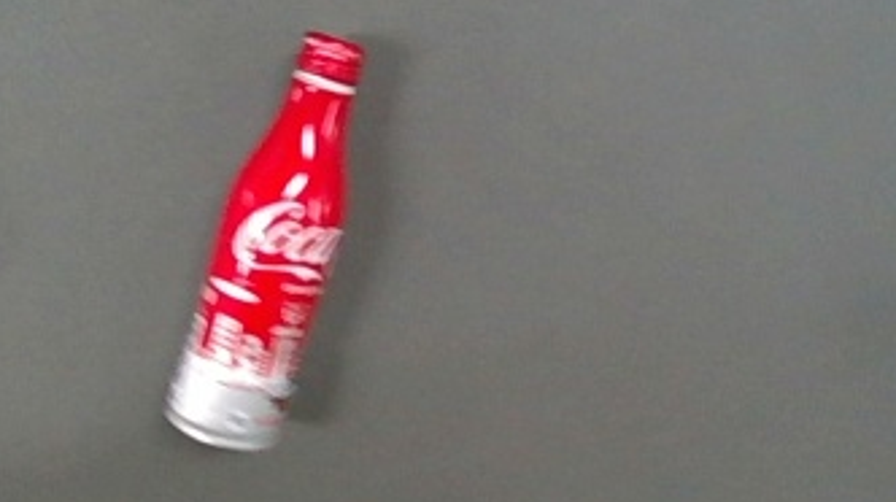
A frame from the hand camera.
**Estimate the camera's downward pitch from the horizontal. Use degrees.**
81 deg.

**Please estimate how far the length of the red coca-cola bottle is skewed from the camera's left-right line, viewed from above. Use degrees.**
71 deg.

